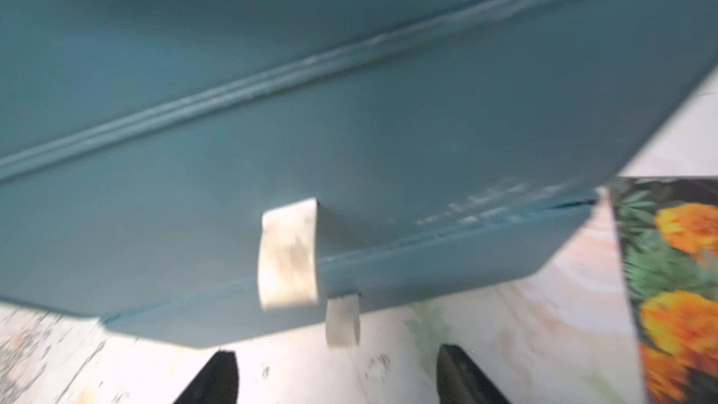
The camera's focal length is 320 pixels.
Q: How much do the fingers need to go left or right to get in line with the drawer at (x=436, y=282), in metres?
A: 0.049 metres to the right
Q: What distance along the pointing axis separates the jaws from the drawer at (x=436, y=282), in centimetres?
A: approx. 4.9 centimetres
